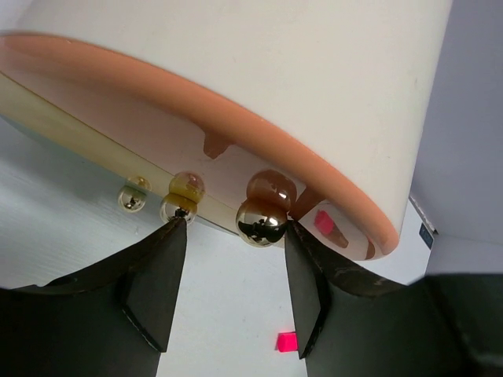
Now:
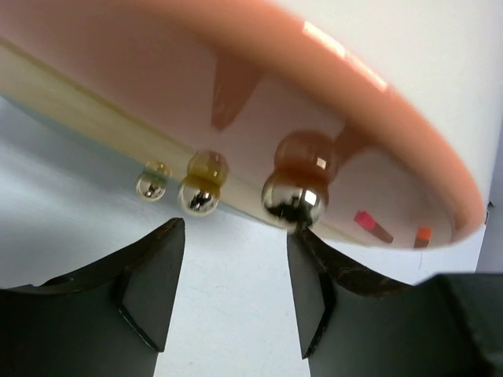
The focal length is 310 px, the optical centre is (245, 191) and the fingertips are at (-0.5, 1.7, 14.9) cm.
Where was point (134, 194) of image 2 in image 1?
[115, 205]
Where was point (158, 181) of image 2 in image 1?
[138, 194]
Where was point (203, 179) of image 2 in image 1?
[182, 197]
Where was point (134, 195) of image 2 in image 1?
[114, 205]
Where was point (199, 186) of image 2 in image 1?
[179, 203]
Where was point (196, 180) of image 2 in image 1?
[176, 197]
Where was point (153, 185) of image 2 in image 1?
[134, 198]
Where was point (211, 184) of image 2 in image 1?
[189, 201]
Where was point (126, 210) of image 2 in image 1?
[106, 219]
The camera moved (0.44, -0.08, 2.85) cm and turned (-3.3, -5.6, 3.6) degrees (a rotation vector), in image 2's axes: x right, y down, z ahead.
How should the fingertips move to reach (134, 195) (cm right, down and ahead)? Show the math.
Match in image 1: (114, 205)
Lens distortion: small
Without the rotation = (114, 205) rotated by (3.3, 5.6, -3.6) degrees = (149, 194)
Disparity in x = 149 - 134 = 15 px
Pixels from centre = 149 - 245 = -96 px
Depth = (focal length * move right - pixels from centre * move ahead) / disparity = (310 * 0.44 - (-96) * 2.85) / 15 = (136.4 - (-273.6)) / 15 = 410 / 15 = 27.3 cm
Right of the camera = (x - centre x) * depth / focal length = (134 - 245) * 27.3 / 310 = -9.8 cm
Down from the camera = (y - centre y) * depth / focal length = (195 - 191) * 27.3 / 310 = 0.4 cm
From the fingertips = (right, down, depth) - fingertips = (-9.8, 0.4, 27.3) - (-0.5, 1.7, 14.9) = (-9.3, -1.3, 12.4) cm
Between the fingers? no
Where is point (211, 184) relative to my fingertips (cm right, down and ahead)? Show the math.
Match in image 1: (189, 201)
Lens distortion: small
Without the rotation = (189, 201) rotated by (3.3, 5.6, -3.6) degrees = (220, 186)
Disparity in x = 220 - 211 = 9 px, too small to triangulate
Depth by eye: about 16.3 cm
Right of the camera = (x - centre x) * depth / focal length = (211 - 245) * 16.3 / 310 = -1.8 cm
Down from the camera = (y - centre y) * depth / focal length = (184 - 191) * 16.3 / 310 = -0.4 cm
From the fingertips = (right, down, depth) - fingertips = (-1.8, -0.4, 16.3) - (-0.5, 1.7, 14.9) = (-1.3, -2.1, 1.4) cm
Between the fingers? no
